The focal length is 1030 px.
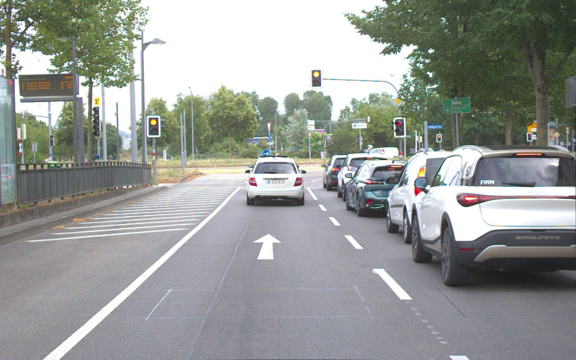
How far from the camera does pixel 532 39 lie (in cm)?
2269

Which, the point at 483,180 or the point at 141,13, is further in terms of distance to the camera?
the point at 141,13

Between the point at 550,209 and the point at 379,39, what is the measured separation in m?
21.5

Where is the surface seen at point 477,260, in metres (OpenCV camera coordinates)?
(2.09, 0.91, 11.23)

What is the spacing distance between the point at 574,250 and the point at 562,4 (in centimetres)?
1362

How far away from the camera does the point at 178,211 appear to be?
27.4 meters

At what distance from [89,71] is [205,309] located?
22.2 meters

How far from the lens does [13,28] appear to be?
23332 millimetres

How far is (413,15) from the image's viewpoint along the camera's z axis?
32.8 meters

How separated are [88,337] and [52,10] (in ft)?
47.6

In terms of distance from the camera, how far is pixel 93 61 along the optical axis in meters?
32.3

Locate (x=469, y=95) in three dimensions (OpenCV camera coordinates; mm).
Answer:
(5836, -2560, 32655)

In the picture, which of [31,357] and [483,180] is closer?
[31,357]

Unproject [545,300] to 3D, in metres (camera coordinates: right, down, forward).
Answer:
(2.71, 1.29, 10.73)

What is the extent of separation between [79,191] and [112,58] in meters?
5.98

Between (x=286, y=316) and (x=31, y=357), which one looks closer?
(x=31, y=357)

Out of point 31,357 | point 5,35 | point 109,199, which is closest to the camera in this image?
point 31,357

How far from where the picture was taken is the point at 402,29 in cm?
3329

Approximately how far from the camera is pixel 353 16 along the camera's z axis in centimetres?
3263

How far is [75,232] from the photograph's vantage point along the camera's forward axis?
2017 centimetres

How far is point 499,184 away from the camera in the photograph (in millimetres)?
11427

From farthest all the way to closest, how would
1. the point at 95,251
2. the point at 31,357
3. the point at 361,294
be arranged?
the point at 95,251
the point at 361,294
the point at 31,357

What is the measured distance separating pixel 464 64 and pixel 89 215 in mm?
12007
